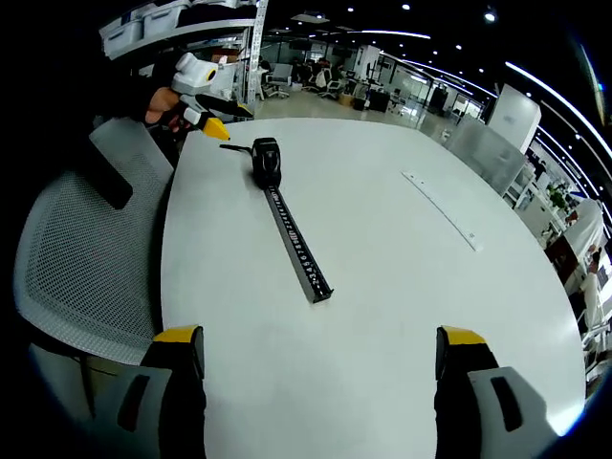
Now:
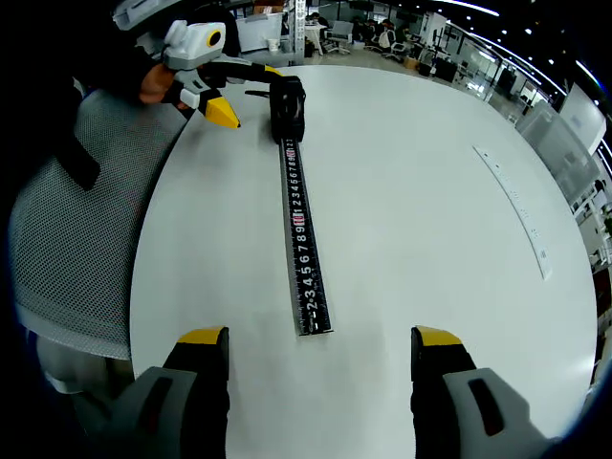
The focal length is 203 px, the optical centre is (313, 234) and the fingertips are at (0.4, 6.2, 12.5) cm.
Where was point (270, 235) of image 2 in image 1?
[272, 253]
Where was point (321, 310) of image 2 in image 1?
[322, 282]
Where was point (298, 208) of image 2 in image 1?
[291, 230]
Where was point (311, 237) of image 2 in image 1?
[304, 245]
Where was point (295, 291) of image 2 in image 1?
[304, 276]
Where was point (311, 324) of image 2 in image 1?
[318, 292]
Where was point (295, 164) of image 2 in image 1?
[280, 203]
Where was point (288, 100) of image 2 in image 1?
[271, 157]
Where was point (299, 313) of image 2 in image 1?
[310, 287]
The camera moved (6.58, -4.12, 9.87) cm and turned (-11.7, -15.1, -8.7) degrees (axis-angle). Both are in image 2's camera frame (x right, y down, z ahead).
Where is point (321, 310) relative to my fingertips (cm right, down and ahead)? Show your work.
Same point in image 1: (322, 282)
Lens distortion: small
Without the rotation = (322, 282) rotated by (11.7, 15.1, 8.7) degrees = (372, 246)
Parallax in y = 246 − 310 = -64 px
Pixels from centre = 246 − 234 = 12 px
Depth = (focal length × move down − pixels from centre × move ahead) / parallax = (203 × (-4.12) − 12 × 9.87) / (-64) = (-836.36 − 118.44) / (-64) = -954.8 / (-64) = 14.9 cm
Right of the camera ≈ 0.6 cm
Down from the camera ≈ 5.9 cm
From the fingertips = (right, down, depth) − fingertips = (0.6, 5.9, 14.9) − (0.4, 6.2, 12.5) = (0.2, -0.3, 2.4) cm
Is that point where the fingertips would close? no
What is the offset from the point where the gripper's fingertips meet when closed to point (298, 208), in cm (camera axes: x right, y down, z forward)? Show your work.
Same point in image 1: (291, 230)
Lens distortion: small
Without the rotation = (291, 230) rotated by (11.7, 15.1, 8.7) degrees = (349, 188)
Parallax in x = 349 − 298 = 51 px
Pixels from centre = 349 − 313 = 36 px
Depth = (focal length × move right − pixels from centre × move ahead) / parallax = (203 × 6.58 − 36 × 9.87) / 51 = (1335.74 − 355.32) / 51 = 980.42 / 51 = 19.2 cm
Right of the camera = (x − centre x) × depth / focal length = (298 − 313) × 19.2 / 203 = -1.4 cm
Down from the camera = (y − centre y) × depth / focal length = (208 − 234) × 19.2 / 203 = -2.5 cm
From the fingertips = (right, down, depth) − fingertips = (-1.4, -2.5, 19.2) − (0.4, 6.2, 12.5) = (-1.8, -8.7, 6.7) cm
Is that point where the fingertips would close? no
